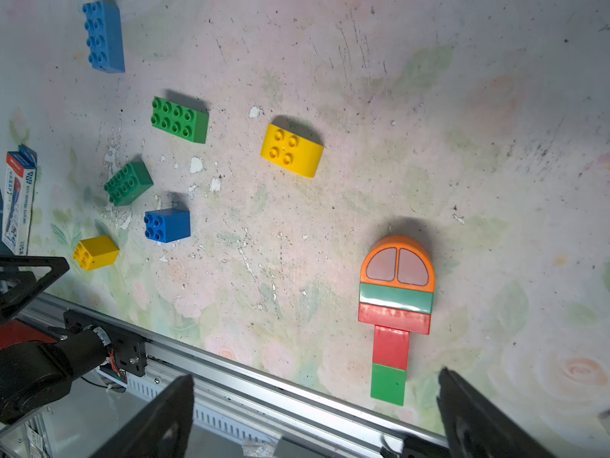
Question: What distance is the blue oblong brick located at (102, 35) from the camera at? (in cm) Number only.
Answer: 32.4

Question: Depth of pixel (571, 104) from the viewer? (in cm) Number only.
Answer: 18.9

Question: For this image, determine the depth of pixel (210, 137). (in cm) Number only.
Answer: 31.3

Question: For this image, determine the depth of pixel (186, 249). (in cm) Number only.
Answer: 35.8

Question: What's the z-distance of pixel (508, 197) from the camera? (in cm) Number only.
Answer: 21.3

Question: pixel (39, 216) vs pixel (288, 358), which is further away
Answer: pixel (39, 216)

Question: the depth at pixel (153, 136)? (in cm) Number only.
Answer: 34.6

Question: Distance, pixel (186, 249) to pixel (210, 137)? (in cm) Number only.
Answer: 14.5

